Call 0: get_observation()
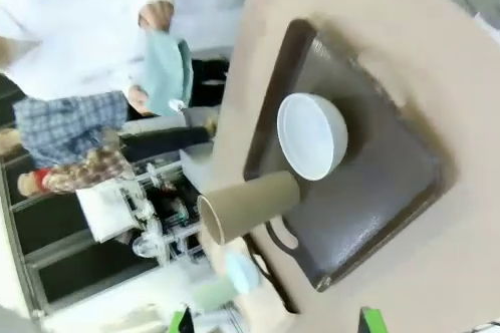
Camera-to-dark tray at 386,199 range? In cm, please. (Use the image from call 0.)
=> 45.5 centimetres, roughly.
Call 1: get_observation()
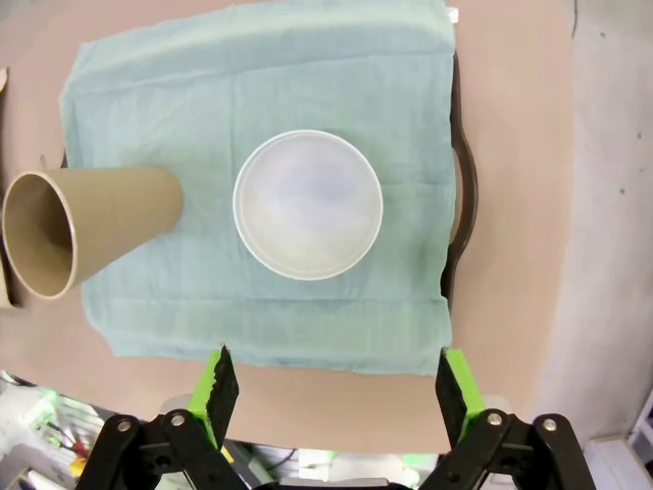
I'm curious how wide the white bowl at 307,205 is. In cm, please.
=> roughly 11.5 centimetres
